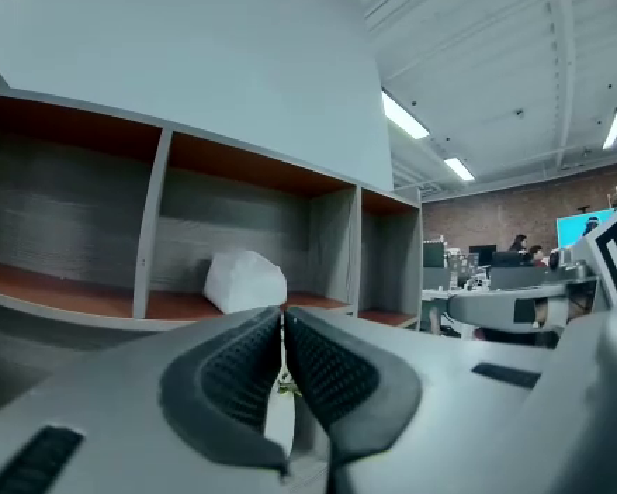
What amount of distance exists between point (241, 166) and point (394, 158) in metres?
3.220

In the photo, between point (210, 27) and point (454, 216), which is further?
point (454, 216)

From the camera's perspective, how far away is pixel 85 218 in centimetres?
19.5

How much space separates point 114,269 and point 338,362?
314 millimetres

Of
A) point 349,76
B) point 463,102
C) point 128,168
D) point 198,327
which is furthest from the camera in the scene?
point 463,102

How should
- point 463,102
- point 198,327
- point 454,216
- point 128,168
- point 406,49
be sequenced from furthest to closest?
point 454,216 → point 463,102 → point 406,49 → point 128,168 → point 198,327

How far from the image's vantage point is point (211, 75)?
0.285 meters

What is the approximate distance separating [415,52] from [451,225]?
10.873 feet

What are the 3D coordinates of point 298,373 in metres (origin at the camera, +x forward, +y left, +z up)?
(0.102, 0.004, -0.064)

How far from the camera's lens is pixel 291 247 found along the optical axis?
1.373 ft

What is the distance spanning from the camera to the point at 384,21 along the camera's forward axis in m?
0.951

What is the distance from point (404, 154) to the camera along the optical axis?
9.117 ft

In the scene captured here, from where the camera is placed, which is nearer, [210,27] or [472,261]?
[210,27]

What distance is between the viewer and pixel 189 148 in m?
0.210

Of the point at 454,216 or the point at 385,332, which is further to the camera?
the point at 454,216

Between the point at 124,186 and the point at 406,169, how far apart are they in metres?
3.806

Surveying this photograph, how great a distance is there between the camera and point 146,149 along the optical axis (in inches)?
8.00

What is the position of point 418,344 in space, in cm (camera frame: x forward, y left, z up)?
(7.1, -3.8, -3.5)

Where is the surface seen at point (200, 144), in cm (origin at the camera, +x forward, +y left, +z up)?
(20.2, 12.3, 11.5)

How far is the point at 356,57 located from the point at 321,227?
0.680 metres

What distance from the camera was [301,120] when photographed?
422 mm

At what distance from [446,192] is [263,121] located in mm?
4437

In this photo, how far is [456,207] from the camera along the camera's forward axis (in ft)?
12.009
